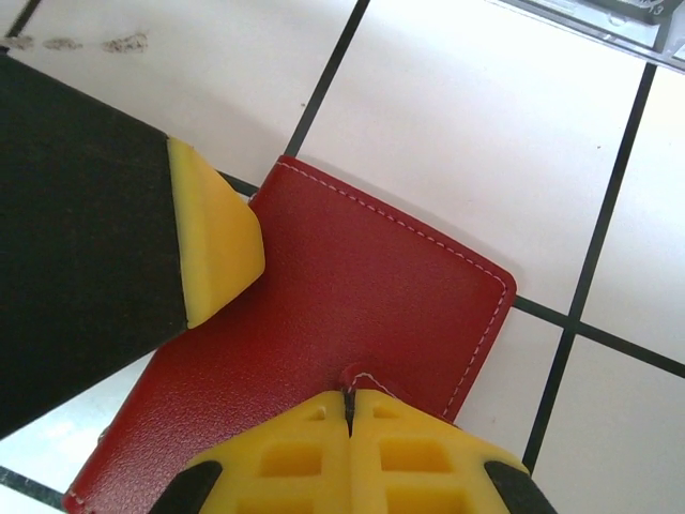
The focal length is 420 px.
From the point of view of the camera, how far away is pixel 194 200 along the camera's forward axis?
0.078 m

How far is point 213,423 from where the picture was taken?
0.365ft

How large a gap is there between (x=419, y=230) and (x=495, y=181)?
34mm

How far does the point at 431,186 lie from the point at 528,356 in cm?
5.9

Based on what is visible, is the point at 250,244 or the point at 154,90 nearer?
the point at 250,244

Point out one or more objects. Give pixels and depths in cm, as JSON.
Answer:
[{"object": "card holder", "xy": [353, 284], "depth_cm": 11.7}]

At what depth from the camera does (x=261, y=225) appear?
12.0cm

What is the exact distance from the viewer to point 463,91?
139 mm

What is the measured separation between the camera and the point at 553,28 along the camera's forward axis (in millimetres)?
144

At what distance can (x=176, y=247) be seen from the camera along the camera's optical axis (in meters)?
0.075

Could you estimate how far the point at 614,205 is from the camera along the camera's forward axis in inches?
5.27

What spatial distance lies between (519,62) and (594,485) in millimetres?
133

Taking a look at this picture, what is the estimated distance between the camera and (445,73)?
14.0 cm

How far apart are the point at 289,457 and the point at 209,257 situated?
39mm

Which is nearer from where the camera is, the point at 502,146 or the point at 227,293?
the point at 227,293

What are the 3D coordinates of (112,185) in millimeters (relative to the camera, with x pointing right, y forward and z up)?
(-37, 68, 12)

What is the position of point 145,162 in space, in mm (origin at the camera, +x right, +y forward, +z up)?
(-34, 72, 17)

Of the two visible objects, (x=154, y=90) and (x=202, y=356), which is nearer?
(x=202, y=356)
